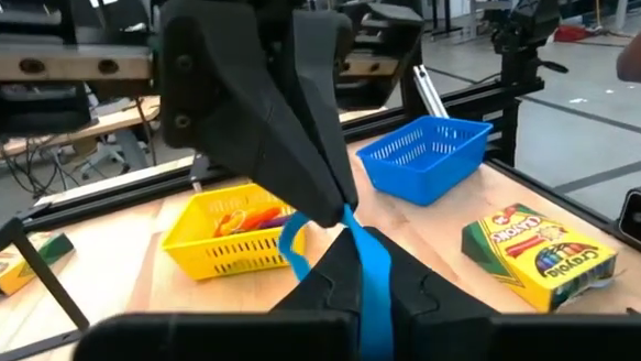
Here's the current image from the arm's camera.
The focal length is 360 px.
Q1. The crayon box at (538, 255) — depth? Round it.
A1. 11 in

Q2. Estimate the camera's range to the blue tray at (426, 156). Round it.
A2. 21 in

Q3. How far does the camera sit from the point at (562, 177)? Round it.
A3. 74 in

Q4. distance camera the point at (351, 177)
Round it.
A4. 4 in

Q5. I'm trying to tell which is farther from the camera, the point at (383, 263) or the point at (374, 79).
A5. the point at (374, 79)

